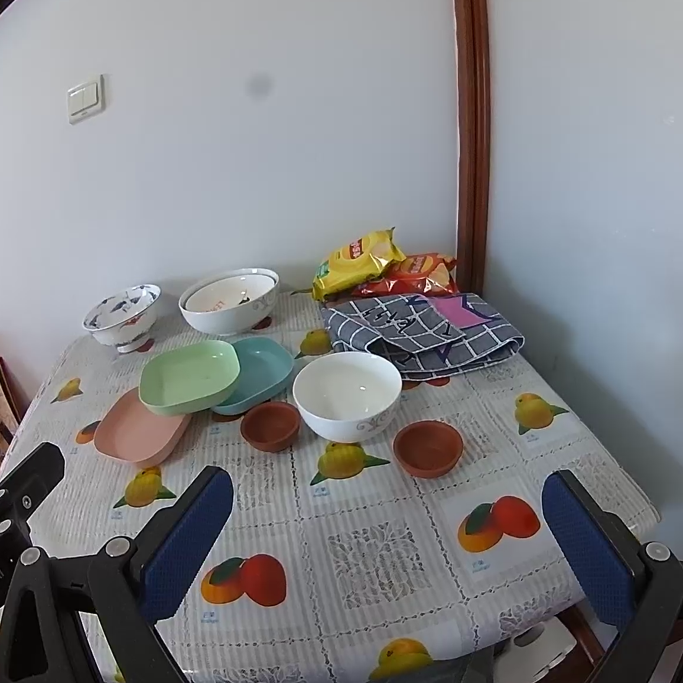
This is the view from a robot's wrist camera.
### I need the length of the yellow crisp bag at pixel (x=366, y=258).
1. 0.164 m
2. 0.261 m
1

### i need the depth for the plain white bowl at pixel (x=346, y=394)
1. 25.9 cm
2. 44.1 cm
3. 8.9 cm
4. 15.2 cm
2

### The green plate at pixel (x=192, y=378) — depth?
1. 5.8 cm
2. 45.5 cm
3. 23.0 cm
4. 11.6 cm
2

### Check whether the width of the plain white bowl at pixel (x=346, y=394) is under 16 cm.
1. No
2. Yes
2

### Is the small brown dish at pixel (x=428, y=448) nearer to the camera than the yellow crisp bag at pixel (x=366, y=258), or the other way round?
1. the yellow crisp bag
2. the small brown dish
2

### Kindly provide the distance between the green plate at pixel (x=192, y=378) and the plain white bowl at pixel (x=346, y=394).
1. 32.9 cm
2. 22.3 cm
2

